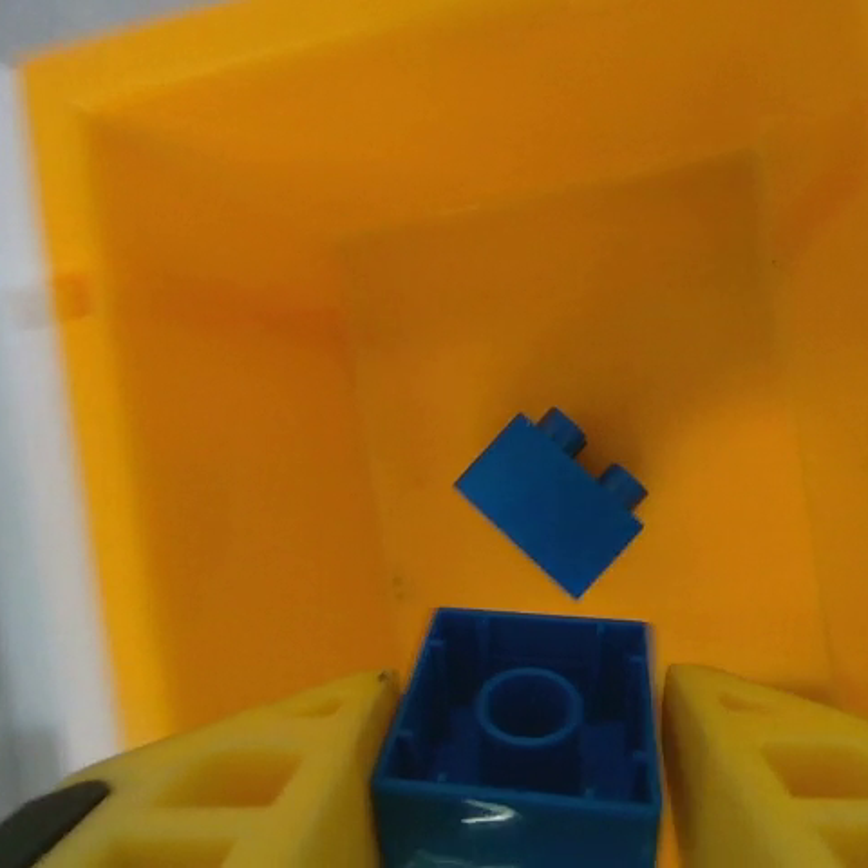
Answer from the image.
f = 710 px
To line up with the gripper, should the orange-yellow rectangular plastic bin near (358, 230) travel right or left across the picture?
right
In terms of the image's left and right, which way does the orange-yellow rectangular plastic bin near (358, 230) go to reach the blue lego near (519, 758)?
right
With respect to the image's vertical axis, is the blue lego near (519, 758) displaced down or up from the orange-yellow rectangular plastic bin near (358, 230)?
down
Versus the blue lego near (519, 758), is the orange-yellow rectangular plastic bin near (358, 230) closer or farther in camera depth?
farther
